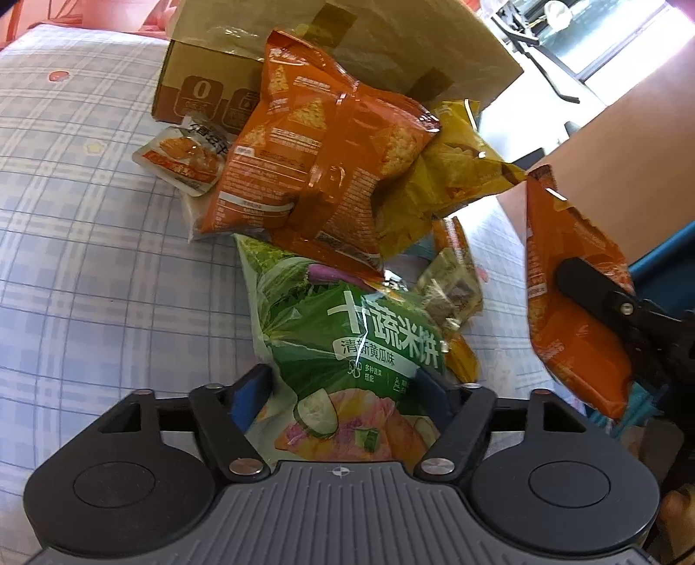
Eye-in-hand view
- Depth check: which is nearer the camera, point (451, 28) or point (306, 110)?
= point (306, 110)
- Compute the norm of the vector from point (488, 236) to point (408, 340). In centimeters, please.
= 42
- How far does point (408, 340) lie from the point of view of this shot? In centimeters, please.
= 13
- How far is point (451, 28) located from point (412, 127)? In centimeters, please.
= 12
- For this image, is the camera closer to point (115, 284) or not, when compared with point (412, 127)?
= Yes.
